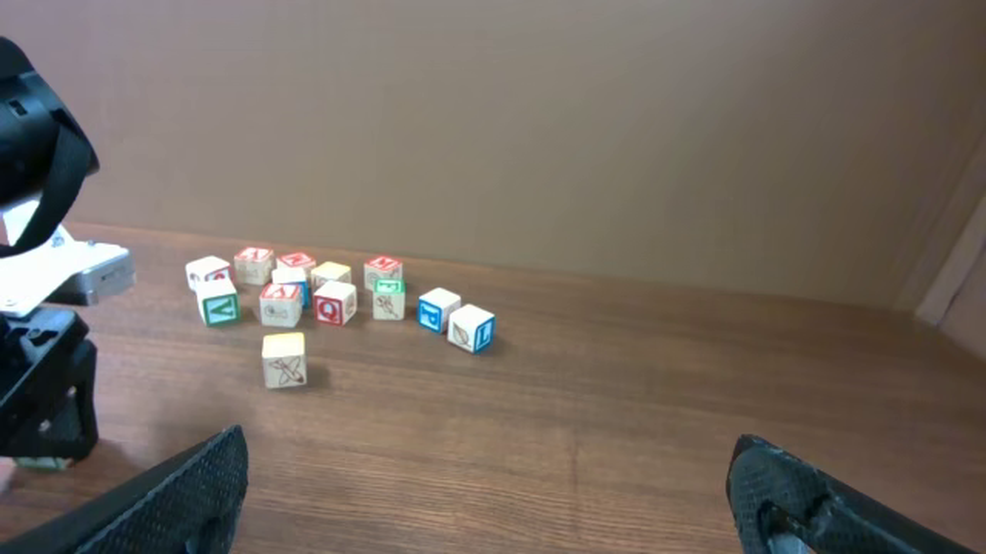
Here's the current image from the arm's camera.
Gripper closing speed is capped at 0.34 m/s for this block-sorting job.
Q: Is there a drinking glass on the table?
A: No, there isn't one.
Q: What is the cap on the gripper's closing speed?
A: The closing speed is capped at 0.34 m/s.
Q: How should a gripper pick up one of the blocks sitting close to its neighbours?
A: Grip it gently on two opposite sides and lift straight up so the neighbouring blocks aren't knocked.
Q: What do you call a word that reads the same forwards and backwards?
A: It is called a palindrome.
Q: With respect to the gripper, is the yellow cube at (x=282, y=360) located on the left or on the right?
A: Left
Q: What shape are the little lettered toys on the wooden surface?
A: They are cubes.
